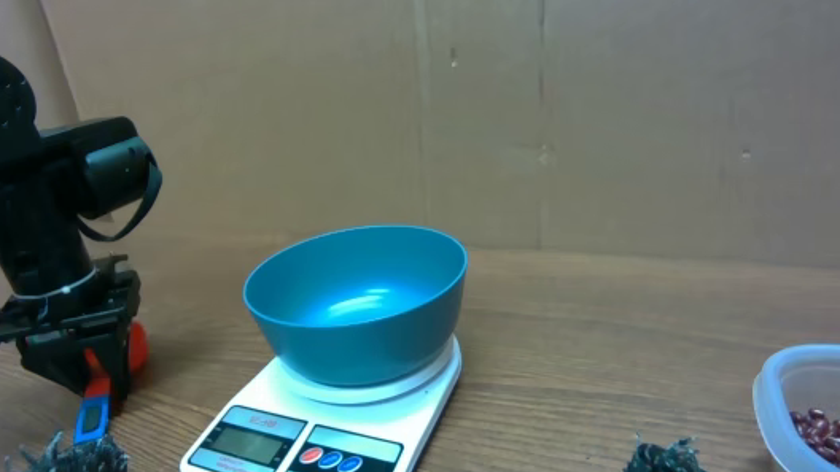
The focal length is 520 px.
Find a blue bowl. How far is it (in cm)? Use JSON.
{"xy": [355, 293], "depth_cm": 46.7}
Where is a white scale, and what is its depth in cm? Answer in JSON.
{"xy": [309, 448], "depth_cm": 34.1}
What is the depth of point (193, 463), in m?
0.349
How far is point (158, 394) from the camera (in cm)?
45.4
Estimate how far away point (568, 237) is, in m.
0.610
